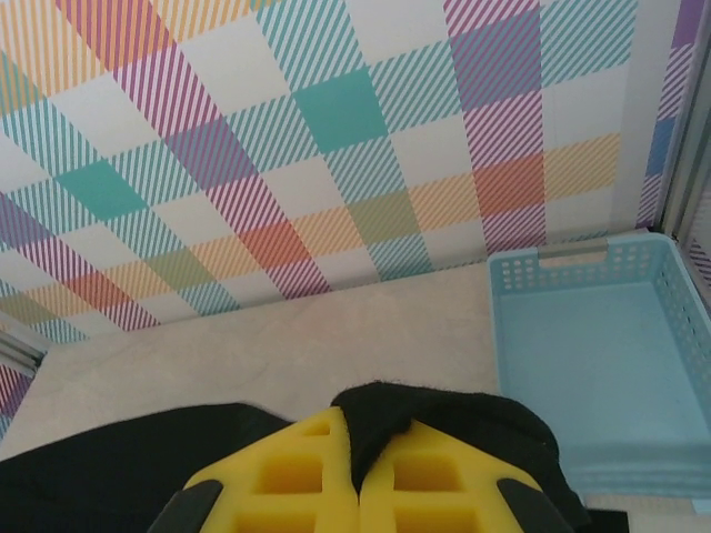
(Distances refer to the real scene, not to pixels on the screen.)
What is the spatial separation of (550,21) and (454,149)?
16.4cm

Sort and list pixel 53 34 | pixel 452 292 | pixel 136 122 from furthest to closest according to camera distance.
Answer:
pixel 452 292
pixel 136 122
pixel 53 34

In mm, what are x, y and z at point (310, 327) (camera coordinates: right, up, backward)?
(-65, -96, -710)

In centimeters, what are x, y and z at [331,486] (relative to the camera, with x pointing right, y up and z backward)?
(-0.3, -3.1, -6.2)

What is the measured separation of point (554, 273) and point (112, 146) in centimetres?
58.7

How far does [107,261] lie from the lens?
0.701 metres

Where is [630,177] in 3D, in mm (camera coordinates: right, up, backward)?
(372, 121, -574)

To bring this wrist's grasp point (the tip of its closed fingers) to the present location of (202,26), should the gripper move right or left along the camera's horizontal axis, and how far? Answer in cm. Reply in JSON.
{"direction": "left", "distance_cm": 14.8}

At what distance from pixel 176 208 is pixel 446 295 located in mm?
413

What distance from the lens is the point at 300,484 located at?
72 millimetres

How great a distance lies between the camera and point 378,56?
453 millimetres

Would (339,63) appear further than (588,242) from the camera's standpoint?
No

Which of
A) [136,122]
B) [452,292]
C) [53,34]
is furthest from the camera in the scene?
[452,292]

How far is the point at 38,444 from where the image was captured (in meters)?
0.751

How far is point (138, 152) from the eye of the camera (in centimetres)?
54.4

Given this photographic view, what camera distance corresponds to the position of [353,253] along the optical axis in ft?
2.250

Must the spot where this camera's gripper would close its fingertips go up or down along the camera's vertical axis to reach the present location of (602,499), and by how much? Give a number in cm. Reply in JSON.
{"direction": "down", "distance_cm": 20.2}

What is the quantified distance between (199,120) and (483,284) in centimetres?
44.7

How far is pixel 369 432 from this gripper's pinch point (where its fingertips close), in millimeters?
18

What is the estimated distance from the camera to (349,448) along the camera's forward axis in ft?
0.237

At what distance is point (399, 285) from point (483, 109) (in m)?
0.301

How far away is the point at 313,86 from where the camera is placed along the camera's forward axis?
0.478m

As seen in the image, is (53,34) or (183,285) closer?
(53,34)

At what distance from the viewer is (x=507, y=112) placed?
50.3 cm

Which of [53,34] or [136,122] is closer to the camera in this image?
[53,34]

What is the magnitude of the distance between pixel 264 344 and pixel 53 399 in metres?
0.440

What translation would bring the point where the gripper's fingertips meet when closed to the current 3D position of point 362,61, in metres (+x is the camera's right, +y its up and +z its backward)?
(0.012, 0.253, -0.365)
